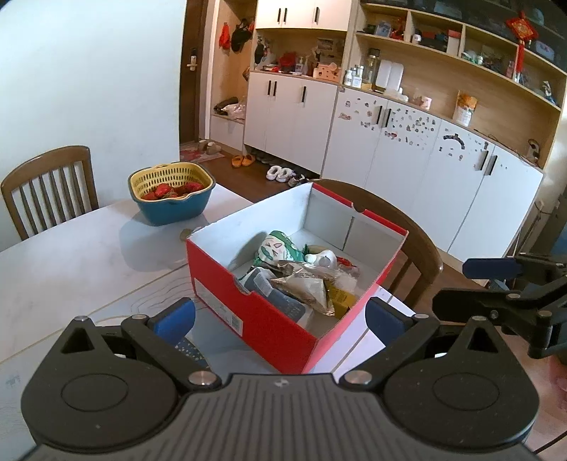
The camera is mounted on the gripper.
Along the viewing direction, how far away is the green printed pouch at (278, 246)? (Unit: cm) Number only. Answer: 40.5
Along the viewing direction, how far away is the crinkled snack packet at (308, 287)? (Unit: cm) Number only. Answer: 33.9
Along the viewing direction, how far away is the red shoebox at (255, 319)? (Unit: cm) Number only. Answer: 29.2
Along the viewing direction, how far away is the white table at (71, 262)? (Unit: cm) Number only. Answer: 39.1
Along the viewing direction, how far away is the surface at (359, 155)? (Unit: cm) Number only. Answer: 195.4
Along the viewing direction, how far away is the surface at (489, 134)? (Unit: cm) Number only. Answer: 141.7
